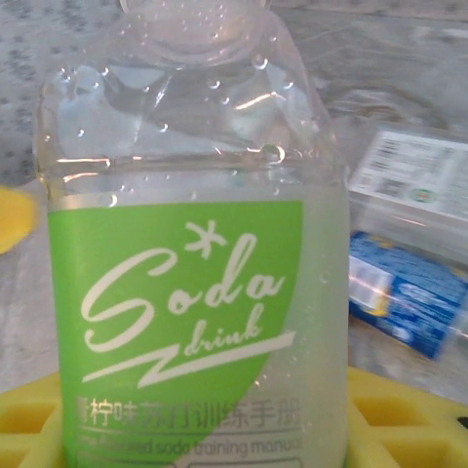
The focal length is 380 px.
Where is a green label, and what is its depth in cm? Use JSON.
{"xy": [173, 292], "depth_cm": 5.1}
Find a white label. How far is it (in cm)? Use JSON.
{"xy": [451, 179], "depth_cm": 25.3}
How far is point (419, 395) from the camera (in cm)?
6.9
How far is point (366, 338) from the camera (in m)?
0.275
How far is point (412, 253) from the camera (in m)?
0.241
